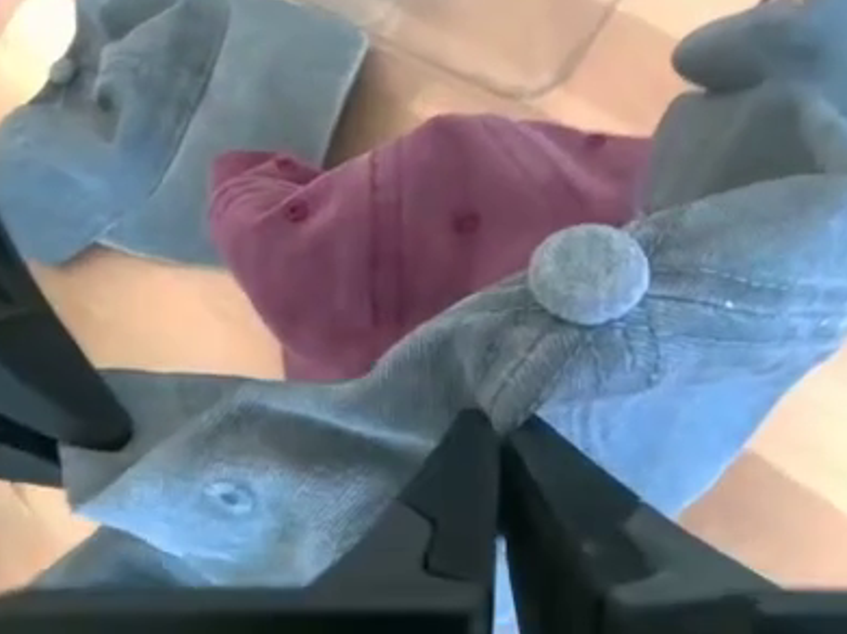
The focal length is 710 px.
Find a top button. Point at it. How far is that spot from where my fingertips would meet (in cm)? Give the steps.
Where the fingertips would meet: at (507, 454), depth ≈ 10.9 cm
Top button: at (588, 271), depth ≈ 11.2 cm
Ahead = object depth - fingertip depth = 11.2 - 10.9 = 0.3 cm
Right of the fingertips ≈ 1.3 cm
Down from the fingertips ≈ -2.8 cm
Straight-line distance = √(ahead² + right² + down²) = √(0.3² + 1.3² + (-2.8)²) = 3.1 cm
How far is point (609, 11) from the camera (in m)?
0.335
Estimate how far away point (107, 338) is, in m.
0.384
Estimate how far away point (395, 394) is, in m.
0.121
